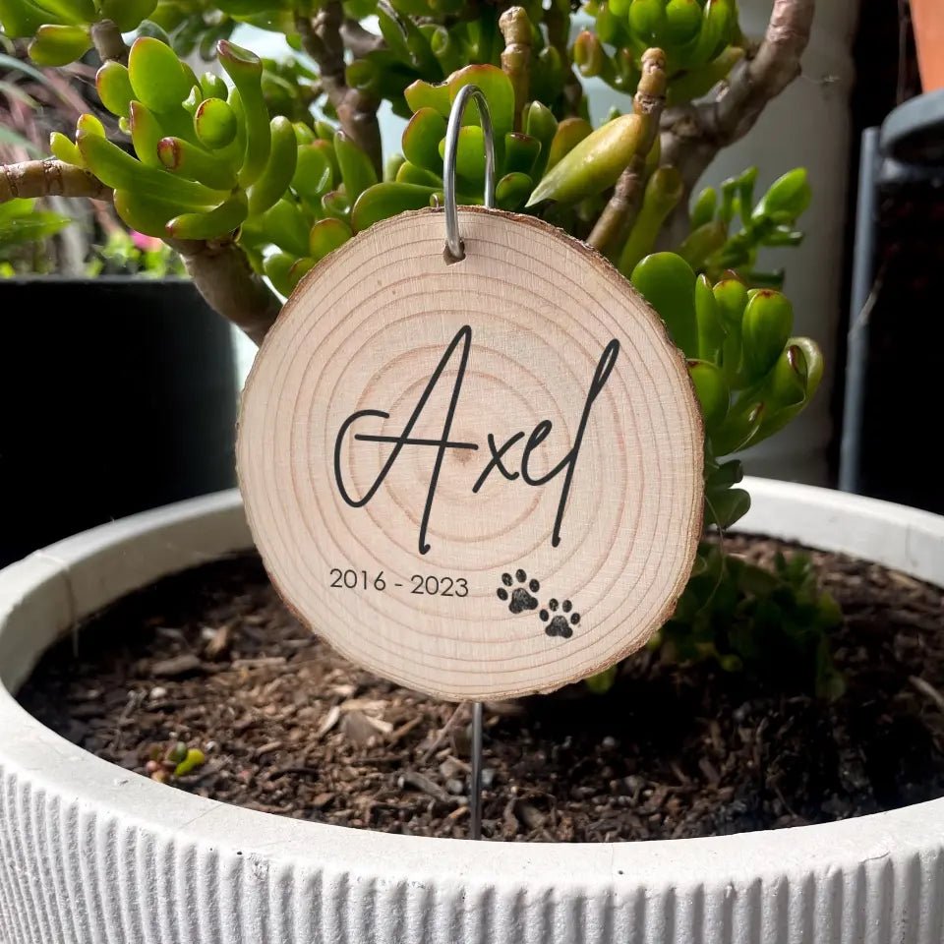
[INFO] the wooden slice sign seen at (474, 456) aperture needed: 9.8 centimetres
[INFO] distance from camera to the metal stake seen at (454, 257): 30.1 centimetres
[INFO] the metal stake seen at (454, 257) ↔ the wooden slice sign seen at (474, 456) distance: 4.2 centimetres
